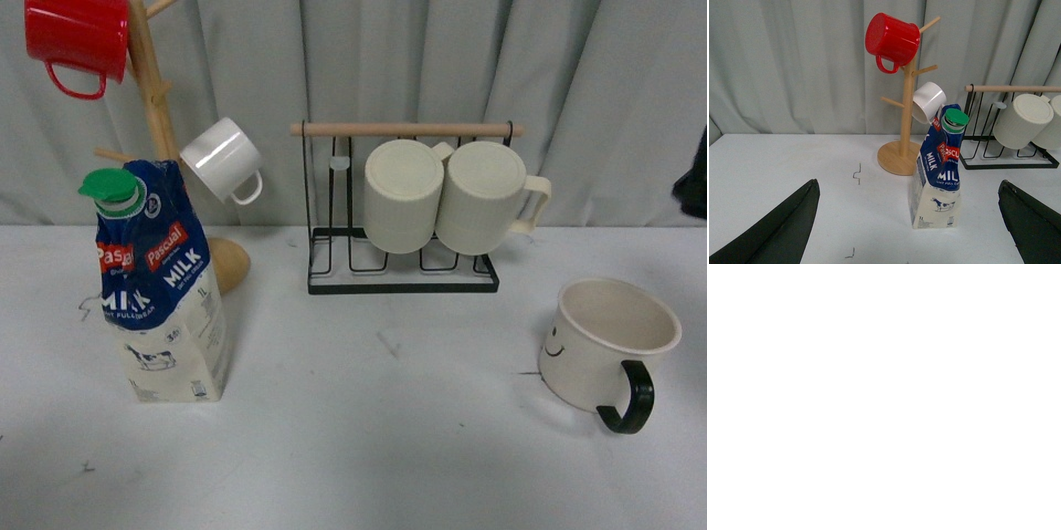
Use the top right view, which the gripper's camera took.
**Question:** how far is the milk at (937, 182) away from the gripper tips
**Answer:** 0.208 metres.

